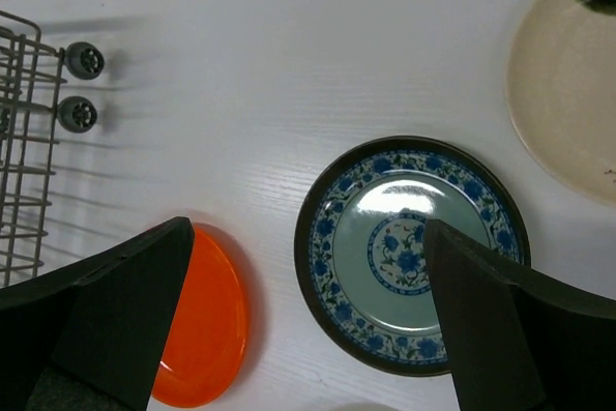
Q1. My fingers vs the orange plate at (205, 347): how far apart, left to right (inches)? A rough figure will do.
A1. left: 4

Q2. If the hand keeps moving straight where it points, how far until the fingertips are level with the dish rack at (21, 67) (inches)? A rough figure will do. Number only.
A2. 8

Q3. The orange plate — how far ahead of the fingertips along the approach axis (inches)? A rough figure will do. Number only.
A3. 1

